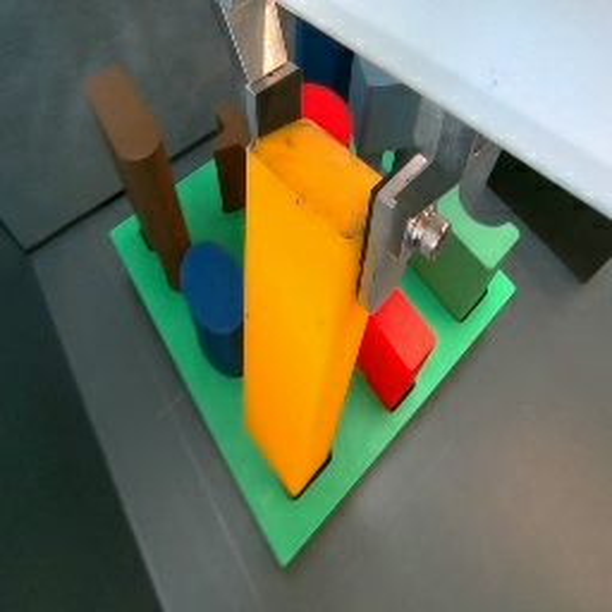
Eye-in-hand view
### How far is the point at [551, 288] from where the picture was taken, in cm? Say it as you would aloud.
thirty-five centimetres

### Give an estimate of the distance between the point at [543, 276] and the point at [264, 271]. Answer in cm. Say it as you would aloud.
thirty-two centimetres

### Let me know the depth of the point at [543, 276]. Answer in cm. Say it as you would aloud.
thirty-five centimetres

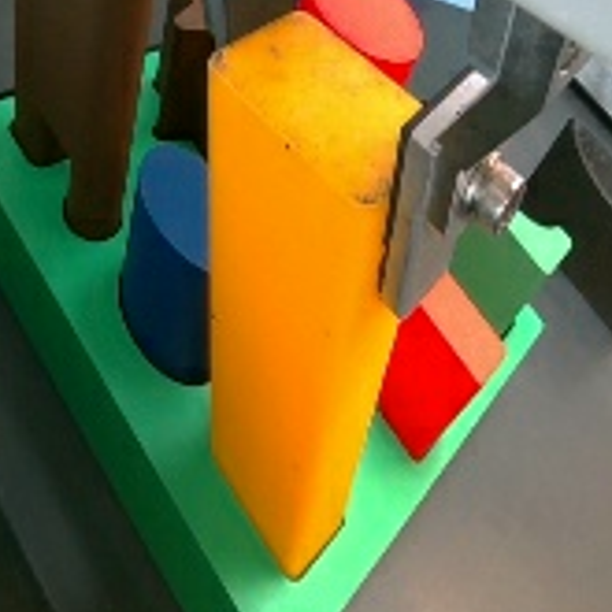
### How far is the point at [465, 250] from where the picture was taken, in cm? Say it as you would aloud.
thirty-three centimetres

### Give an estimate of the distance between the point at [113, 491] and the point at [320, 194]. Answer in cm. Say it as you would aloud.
eighteen centimetres

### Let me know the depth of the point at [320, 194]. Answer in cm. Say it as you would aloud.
twelve centimetres

